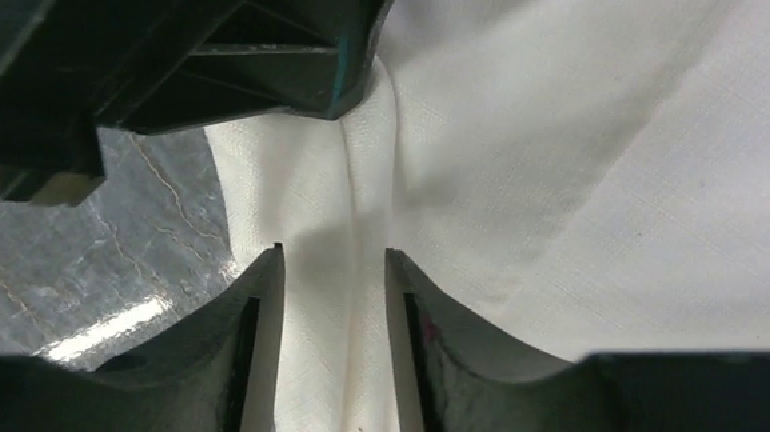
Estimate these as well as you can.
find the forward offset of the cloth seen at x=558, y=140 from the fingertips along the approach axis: 0.033 m
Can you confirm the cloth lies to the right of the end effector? Yes
